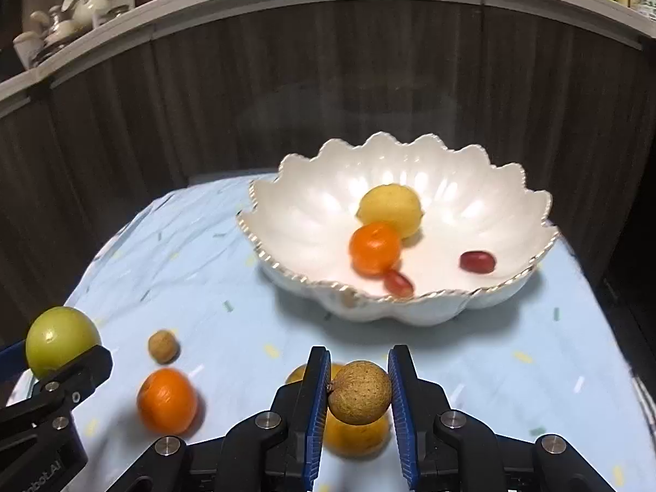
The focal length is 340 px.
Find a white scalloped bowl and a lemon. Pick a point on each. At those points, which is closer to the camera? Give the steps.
White scalloped bowl: at (300, 225), depth ≈ 34.5 cm
Lemon: at (394, 203), depth ≈ 29.9 cm
Depths: 29.9 < 34.5
Answer: lemon
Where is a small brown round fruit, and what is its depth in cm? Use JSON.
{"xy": [360, 393], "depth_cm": 9.7}
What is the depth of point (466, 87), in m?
0.497
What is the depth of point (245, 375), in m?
0.231
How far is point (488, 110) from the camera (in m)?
0.519
